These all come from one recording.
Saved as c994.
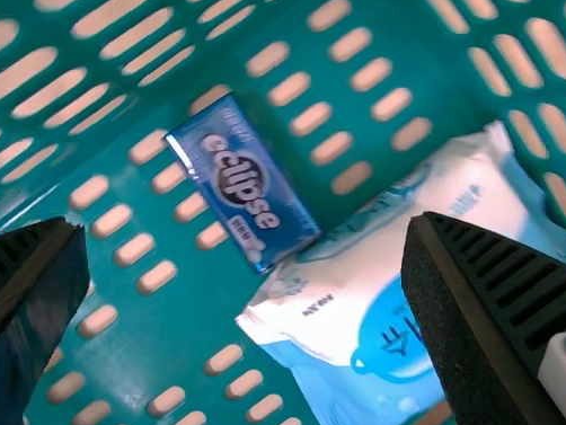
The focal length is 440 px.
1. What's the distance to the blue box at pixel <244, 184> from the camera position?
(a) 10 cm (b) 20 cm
(b)
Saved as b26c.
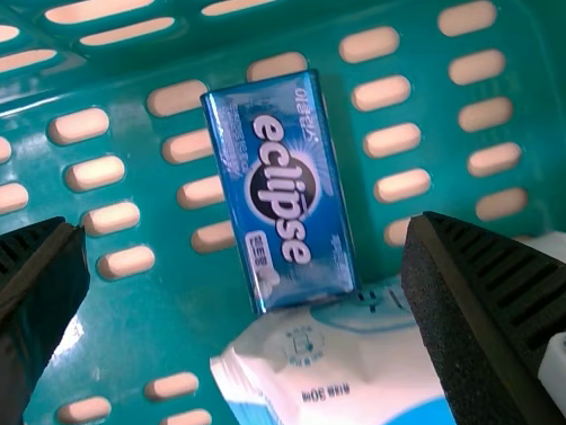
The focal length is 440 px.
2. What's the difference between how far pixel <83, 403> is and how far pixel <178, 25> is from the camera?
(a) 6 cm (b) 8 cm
(a)
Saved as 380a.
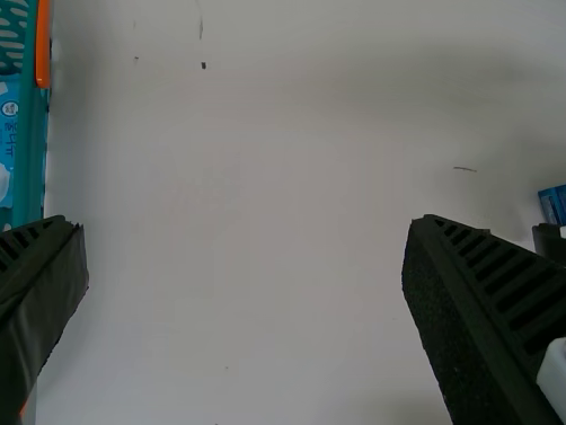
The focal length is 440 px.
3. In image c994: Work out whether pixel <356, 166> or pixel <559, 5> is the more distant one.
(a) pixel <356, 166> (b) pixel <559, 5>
(a)
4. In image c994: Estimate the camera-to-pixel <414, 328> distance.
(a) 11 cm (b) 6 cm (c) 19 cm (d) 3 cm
(c)
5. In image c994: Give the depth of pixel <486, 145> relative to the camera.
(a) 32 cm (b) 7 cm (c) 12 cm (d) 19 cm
(d)
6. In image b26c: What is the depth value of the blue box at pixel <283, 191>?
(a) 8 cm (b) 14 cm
(b)
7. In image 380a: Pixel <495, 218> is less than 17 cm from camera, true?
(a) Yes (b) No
(b)
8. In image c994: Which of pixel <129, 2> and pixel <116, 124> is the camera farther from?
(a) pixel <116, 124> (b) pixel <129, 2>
(a)
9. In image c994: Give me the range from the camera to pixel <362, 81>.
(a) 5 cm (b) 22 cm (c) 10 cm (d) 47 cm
(b)
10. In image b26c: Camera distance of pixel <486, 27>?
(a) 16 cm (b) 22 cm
(a)
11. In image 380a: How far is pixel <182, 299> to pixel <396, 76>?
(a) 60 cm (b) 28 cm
(b)
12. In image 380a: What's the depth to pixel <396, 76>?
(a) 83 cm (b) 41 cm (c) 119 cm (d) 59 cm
(b)
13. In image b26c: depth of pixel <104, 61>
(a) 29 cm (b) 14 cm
(b)
